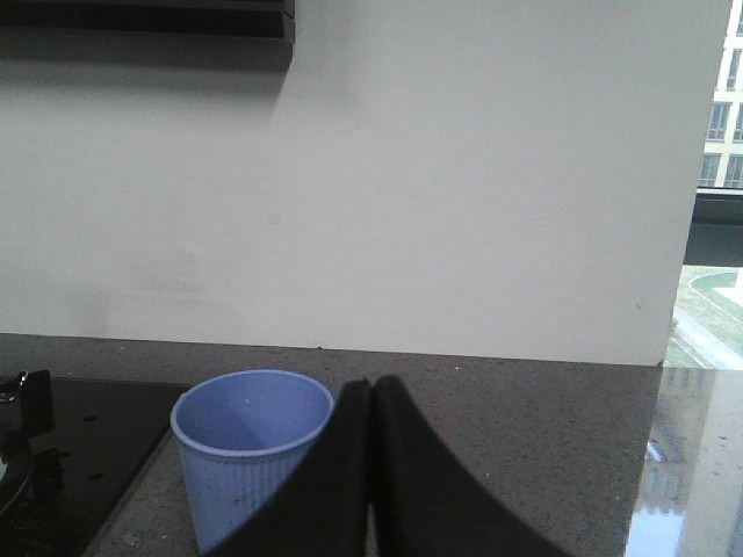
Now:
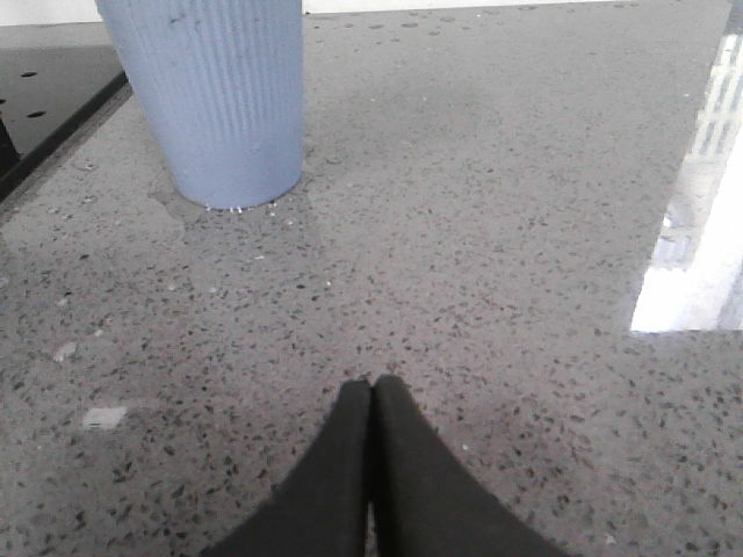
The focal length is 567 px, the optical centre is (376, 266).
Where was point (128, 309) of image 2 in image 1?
out of view
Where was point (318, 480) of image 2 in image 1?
on the gripper
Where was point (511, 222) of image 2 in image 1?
out of view
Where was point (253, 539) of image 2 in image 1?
on the gripper
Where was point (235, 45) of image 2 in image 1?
hidden
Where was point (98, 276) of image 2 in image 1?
out of view
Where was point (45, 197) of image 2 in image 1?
out of view
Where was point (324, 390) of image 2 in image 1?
out of view
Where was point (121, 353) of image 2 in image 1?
out of view
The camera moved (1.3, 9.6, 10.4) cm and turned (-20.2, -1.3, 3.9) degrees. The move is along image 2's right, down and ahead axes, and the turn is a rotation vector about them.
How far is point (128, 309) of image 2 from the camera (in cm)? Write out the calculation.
Match in image 1: out of view, so can't triangulate
Depth by eye ~ 19.8 cm
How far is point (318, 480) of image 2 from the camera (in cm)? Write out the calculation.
Match in image 1: it moves with the camera, so can't triangulate
Depth by eye ~ 7.7 cm
